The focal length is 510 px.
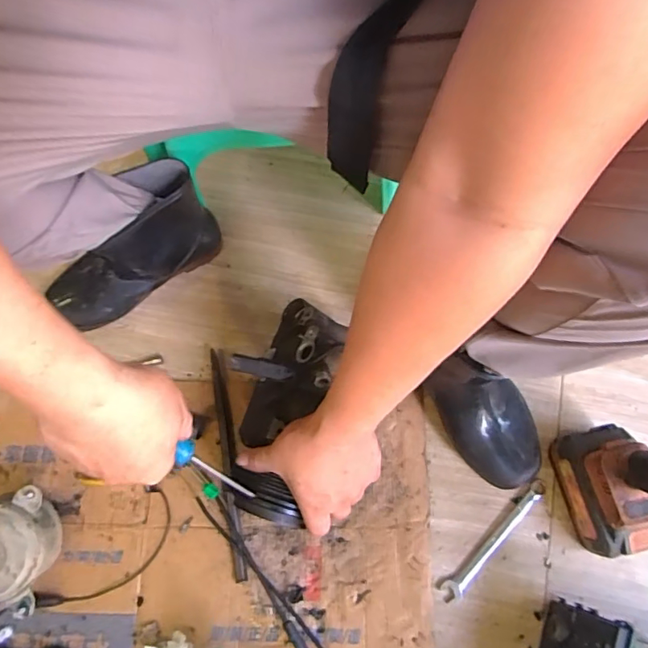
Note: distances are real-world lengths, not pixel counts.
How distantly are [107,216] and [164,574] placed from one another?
397mm

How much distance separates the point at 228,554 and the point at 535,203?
0.505 m

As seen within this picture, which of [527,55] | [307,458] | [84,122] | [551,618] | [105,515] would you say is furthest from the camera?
[105,515]

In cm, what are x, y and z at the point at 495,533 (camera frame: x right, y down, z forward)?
(20.0, 24.4, 58.6)

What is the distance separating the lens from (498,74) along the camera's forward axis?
0.203 m

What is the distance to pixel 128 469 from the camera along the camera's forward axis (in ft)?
1.077

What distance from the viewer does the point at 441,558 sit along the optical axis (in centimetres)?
57.8

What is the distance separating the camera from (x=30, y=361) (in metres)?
0.259

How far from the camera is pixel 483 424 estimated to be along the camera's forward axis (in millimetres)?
583

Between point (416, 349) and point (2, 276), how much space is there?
23.0cm

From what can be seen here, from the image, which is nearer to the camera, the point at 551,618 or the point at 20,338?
the point at 20,338

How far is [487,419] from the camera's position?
1.889ft

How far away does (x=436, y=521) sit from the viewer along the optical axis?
58.8cm

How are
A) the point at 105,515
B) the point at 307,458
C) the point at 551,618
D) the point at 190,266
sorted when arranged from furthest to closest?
1. the point at 190,266
2. the point at 105,515
3. the point at 551,618
4. the point at 307,458

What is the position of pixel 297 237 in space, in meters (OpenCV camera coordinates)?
(-0.038, -0.123, 0.728)

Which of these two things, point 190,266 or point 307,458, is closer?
point 307,458

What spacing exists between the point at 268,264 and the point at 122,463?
428mm

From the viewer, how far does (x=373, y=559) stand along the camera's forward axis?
1.878 feet

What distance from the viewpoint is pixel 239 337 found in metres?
0.677

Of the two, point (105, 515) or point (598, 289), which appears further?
point (105, 515)

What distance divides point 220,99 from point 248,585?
1.633 feet

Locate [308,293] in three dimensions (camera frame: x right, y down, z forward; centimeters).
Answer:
(-2.1, -4.2, 69.8)

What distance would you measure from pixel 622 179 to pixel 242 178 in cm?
58.4
